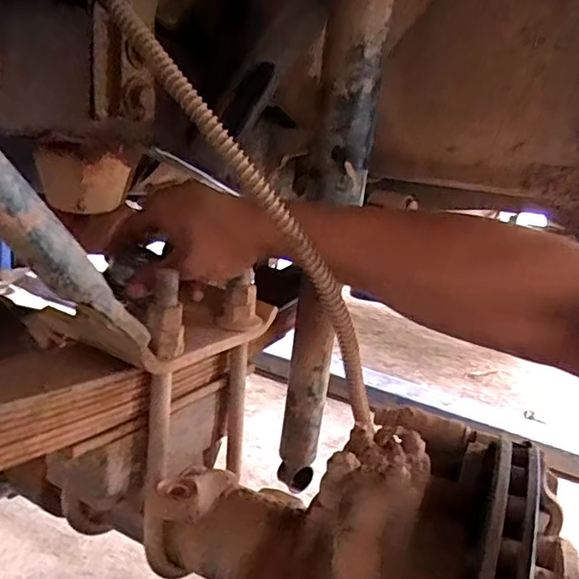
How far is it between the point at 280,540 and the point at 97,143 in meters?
0.351

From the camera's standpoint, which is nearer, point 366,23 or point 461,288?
point 461,288

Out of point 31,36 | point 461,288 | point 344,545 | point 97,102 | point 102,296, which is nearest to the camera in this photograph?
point 102,296

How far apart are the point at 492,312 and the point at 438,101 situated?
0.485 metres

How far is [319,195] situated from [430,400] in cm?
143.4

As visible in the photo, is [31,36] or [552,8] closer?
[31,36]

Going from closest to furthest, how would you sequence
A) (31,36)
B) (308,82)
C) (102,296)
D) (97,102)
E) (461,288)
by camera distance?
(102,296) → (461,288) → (31,36) → (97,102) → (308,82)

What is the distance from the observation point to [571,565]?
1.150 feet

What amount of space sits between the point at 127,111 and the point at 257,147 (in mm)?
216

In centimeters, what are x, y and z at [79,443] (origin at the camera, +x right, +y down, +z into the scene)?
(-14.0, 10.2, 37.8)

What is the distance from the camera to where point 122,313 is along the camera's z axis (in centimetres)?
30.2

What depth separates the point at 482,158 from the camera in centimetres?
82.3

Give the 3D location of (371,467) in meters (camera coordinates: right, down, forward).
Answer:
(0.056, 0.120, 0.375)

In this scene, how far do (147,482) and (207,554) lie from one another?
0.244ft

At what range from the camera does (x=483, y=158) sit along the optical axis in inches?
32.39

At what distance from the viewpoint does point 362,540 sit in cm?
32.8

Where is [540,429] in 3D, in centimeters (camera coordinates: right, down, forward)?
(77.8, 43.4, 169.4)

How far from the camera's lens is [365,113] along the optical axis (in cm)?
48.8

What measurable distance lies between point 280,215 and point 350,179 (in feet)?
0.546

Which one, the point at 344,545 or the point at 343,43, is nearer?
the point at 344,545

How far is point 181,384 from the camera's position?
466 mm

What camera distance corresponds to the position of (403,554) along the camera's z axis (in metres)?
0.342

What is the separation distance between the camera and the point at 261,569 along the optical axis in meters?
0.438
